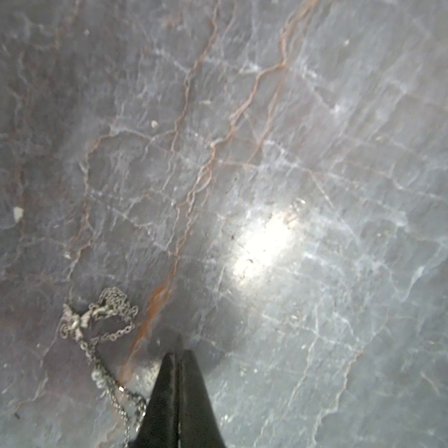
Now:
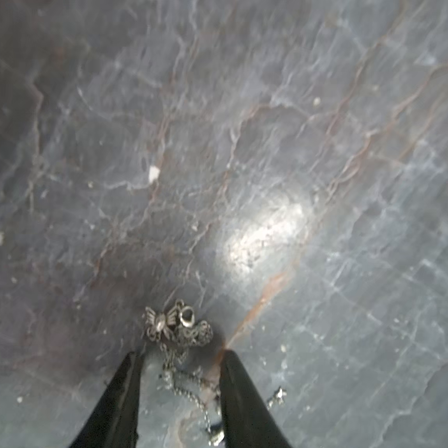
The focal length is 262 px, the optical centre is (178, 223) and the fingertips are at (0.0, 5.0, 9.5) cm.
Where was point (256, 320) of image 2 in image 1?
[149, 335]
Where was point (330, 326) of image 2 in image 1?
[226, 331]
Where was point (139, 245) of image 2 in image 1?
[19, 280]
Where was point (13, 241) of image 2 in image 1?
out of view
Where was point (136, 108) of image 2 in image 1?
out of view
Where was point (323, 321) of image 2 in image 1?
[217, 327]
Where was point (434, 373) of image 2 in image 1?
[351, 365]
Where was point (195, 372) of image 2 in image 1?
[103, 395]
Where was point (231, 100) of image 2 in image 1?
[74, 137]
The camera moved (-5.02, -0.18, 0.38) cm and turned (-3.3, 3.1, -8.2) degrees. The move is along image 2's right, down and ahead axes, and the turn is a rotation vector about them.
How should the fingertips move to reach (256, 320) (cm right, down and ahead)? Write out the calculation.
In image 1: (149, 335)
Lens distortion: small
Without the rotation = (149, 335) rotated by (3.3, -3.1, 8.2) degrees = (121, 312)
Parallax in x = 121 − 256 = -135 px
Pixels from centre = 121 − 178 = -57 px
Depth = (focal length × move right − pixels from centre × move ahead) / parallax = (262 × (-5.02) − (-57) × 0.38) / (-135) = (-1315.24 − (-21.66)) / (-135) = -1293.58 / (-135) = 9.6 cm
Right of the camera ≈ 2.9 cm
Down from the camera ≈ 3.3 cm
Offset = (right, down, depth) − fingertips = (2.9, 3.3, 9.6) − (0.0, 5.0, 9.5) = (2.9, -1.7, 0.1) cm
Between the fingers? maybe
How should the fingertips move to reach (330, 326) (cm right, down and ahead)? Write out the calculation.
In image 1: (226, 331)
Lens distortion: small
Without the rotation = (226, 331) rotated by (3.3, -3.1, 8.2) degrees = (196, 318)
Parallax in x = 196 − 330 = -134 px
Pixels from centre = 196 − 178 = 18 px
Depth = (focal length × move right − pixels from centre × move ahead) / parallax = (262 × (-5.02) − 18 × 0.38) / (-134) = (-1315.24 − 6.84) / (-134) = -1322.08 / (-134) = 9.9 cm
Right of the camera ≈ 5.8 cm
Down from the camera ≈ 3.7 cm
Offset = (right, down, depth) − fingertips = (5.8, 3.7, 9.9) − (0.0, 5.0, 9.5) = (5.8, -1.3, 0.4) cm
Between the fingers? no
